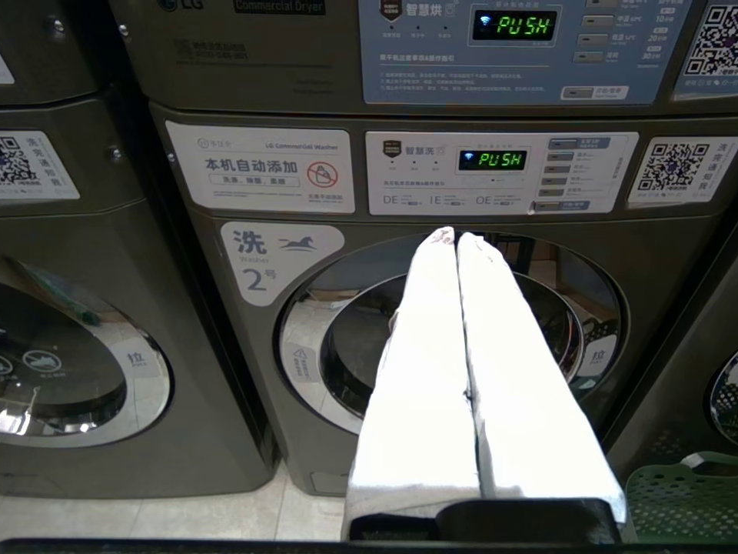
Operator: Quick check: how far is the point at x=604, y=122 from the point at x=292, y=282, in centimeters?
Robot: About 42.1cm.
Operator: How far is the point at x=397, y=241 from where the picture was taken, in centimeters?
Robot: About 62.3cm.
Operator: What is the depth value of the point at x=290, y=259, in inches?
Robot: About 25.6in.
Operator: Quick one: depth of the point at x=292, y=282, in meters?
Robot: About 0.684m.
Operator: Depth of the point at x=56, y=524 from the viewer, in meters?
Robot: About 1.254m.
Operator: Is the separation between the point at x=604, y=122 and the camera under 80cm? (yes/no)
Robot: Yes.
